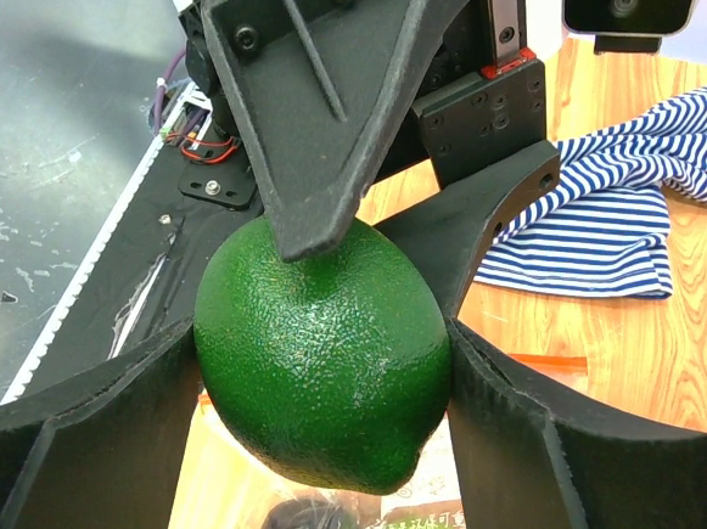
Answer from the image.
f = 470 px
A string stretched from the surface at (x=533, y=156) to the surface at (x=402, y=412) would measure 13.3 cm.
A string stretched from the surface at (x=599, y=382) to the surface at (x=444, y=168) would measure 28.2 cm.
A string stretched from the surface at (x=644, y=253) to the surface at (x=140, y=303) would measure 42.6 cm.
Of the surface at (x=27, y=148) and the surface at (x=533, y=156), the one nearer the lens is the surface at (x=533, y=156).
